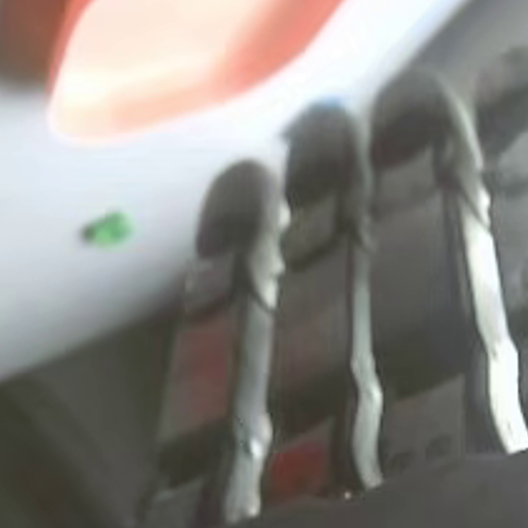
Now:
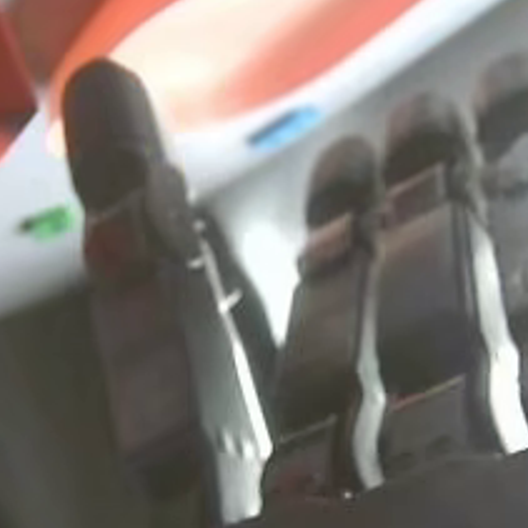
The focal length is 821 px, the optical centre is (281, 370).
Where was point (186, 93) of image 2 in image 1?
[184, 79]
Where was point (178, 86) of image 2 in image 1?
[175, 72]
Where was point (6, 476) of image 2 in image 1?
[112, 483]
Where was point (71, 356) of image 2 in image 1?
[164, 370]
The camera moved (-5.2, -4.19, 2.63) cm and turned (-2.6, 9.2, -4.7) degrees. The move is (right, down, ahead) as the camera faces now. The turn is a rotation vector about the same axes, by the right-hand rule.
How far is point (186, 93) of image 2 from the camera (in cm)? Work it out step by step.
Match in image 1: (184, 79)
Lens distortion: small
Corrected for the turn = (184, 79) rotated by (2.6, -9.2, 4.7) degrees = (71, 14)
Disparity in x = 71 - 186 = -115 px
Pixels from centre = 71 - 281 = -210 px
Depth = (focal length * move right - pixels from centre * move ahead) / disparity = (821 * (-5.2) - (-210) * 2.63) / (-115) = (-4269.2 - (-552.3)) / (-115) = -3716.9 / (-115) = 32.3 cm
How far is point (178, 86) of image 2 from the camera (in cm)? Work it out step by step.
Match in image 1: (175, 72)
Lens distortion: small
Corrected for the turn = (175, 72) rotated by (2.6, -9.2, 4.7) degrees = (62, 5)
Disparity in x = 62 - 178 = -116 px
Pixels from centre = 62 - 281 = -219 px
Depth = (focal length * move right - pixels from centre * move ahead) / disparity = (821 * (-5.2) - (-219) * 2.63) / (-116) = (-4269.2 - (-575.97)) / (-116) = -3693.23 / (-116) = 31.8 cm
